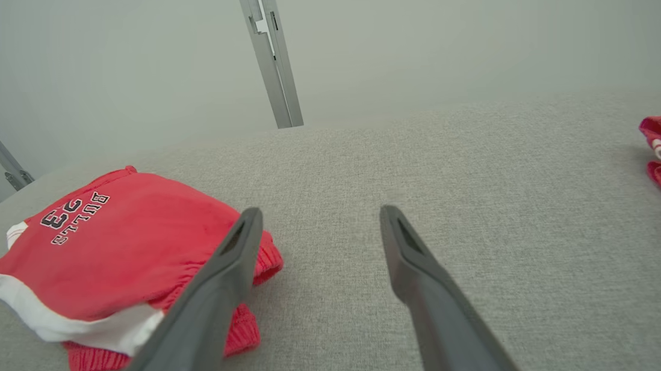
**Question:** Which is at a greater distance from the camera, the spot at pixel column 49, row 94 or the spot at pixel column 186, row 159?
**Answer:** My answer is the spot at pixel column 49, row 94.

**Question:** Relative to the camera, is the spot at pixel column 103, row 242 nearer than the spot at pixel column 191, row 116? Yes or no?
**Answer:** Yes.

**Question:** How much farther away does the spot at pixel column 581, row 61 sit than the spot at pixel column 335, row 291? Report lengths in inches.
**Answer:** Close to 17.5 in.

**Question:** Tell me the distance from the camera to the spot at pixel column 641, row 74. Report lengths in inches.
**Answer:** 25.3 in.

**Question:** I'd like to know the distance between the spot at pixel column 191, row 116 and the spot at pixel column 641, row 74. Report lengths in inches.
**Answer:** My estimate is 41.3 in.

